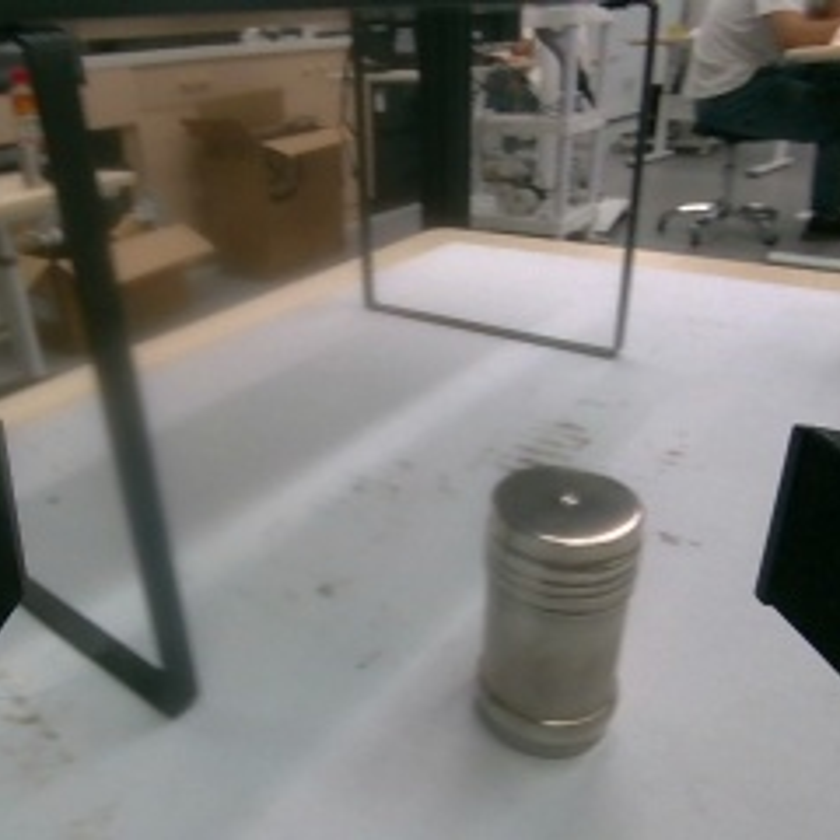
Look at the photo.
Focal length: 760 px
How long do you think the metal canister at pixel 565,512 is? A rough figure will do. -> 8 centimeters
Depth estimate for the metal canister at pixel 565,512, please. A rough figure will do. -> 20 centimeters
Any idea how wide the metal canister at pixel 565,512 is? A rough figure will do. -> 4 centimeters
